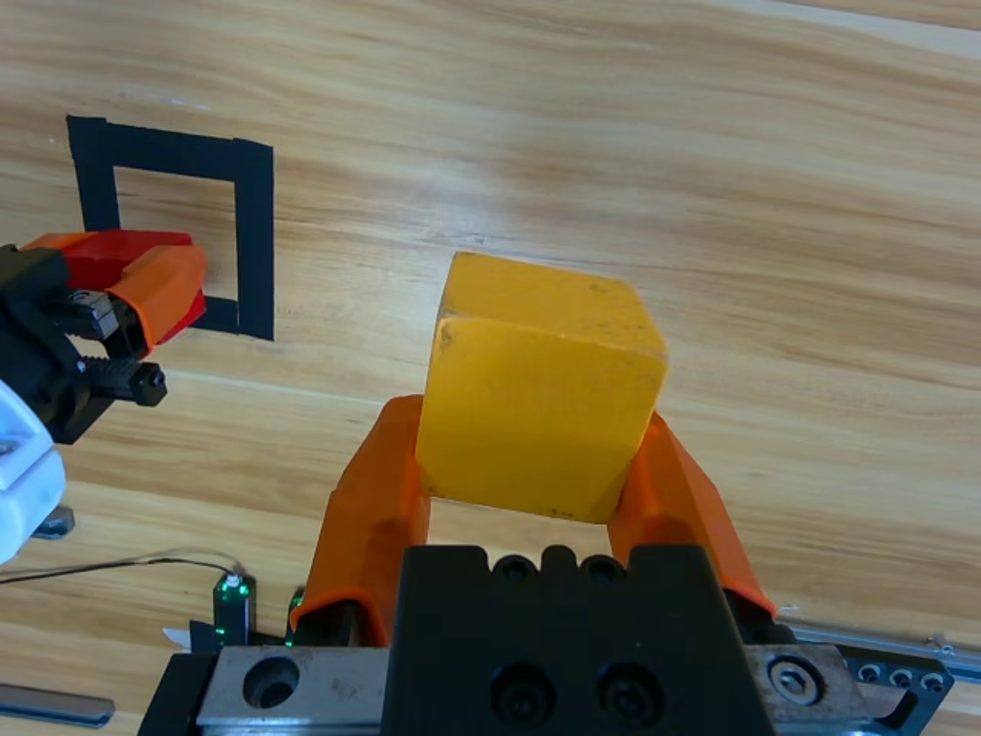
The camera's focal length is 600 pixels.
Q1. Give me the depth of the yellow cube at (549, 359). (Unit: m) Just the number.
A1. 0.109

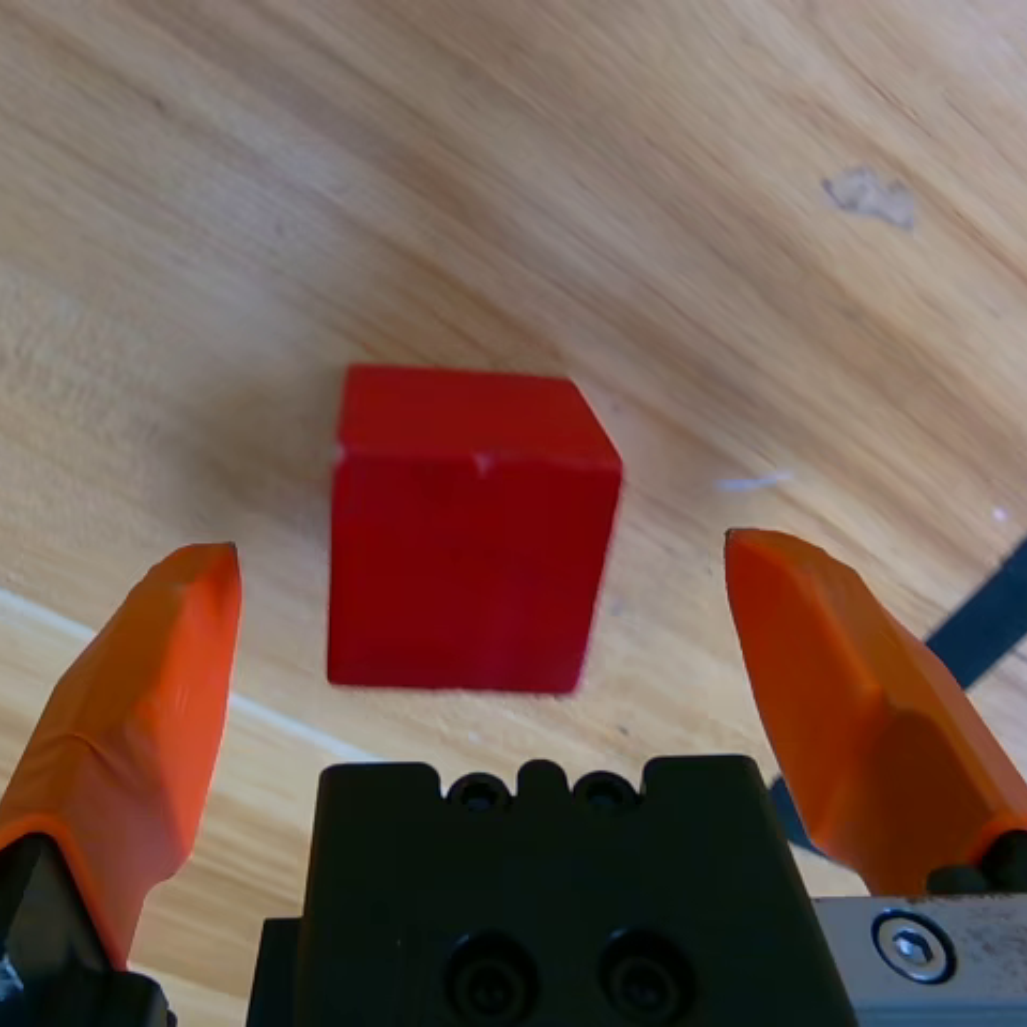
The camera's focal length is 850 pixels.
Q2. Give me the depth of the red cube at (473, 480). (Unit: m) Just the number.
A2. 0.111

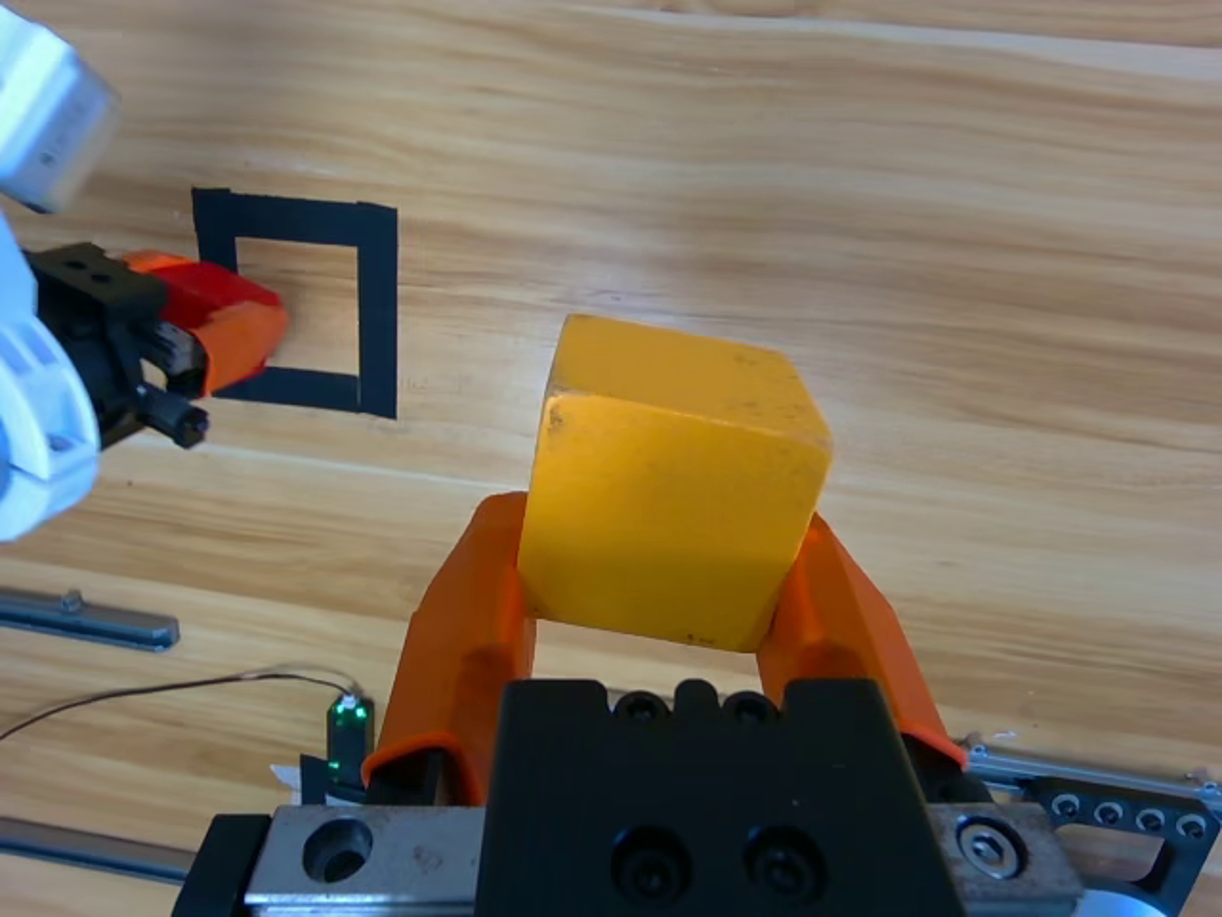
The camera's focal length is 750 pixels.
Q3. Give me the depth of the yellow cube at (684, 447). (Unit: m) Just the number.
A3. 0.109

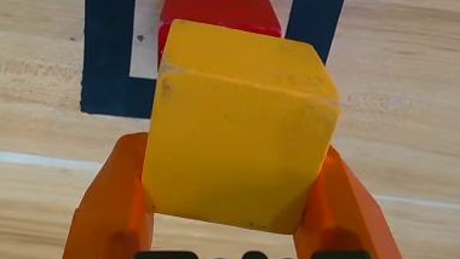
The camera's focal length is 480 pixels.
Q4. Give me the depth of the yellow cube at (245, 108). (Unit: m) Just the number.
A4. 0.109

